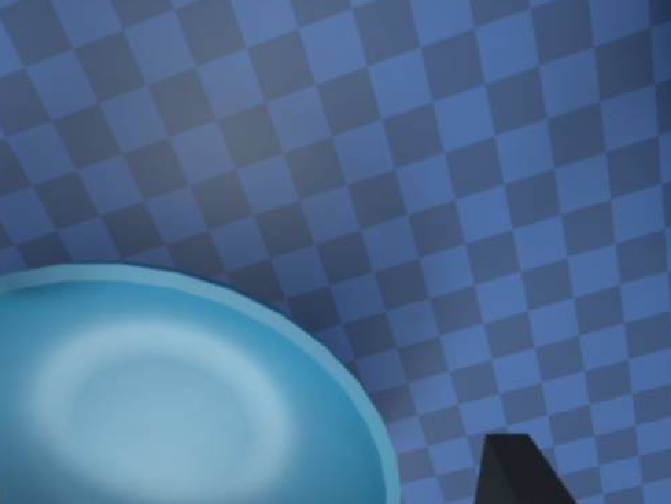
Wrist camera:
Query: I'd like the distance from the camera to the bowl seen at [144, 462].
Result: 139 millimetres
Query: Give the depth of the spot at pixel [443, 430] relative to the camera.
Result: 145 millimetres
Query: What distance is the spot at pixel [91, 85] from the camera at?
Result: 110 millimetres
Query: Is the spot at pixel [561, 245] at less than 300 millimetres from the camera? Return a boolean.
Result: true
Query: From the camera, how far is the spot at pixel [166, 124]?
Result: 114 millimetres
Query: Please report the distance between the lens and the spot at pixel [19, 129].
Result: 112 millimetres
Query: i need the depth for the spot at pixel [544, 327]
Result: 136 millimetres
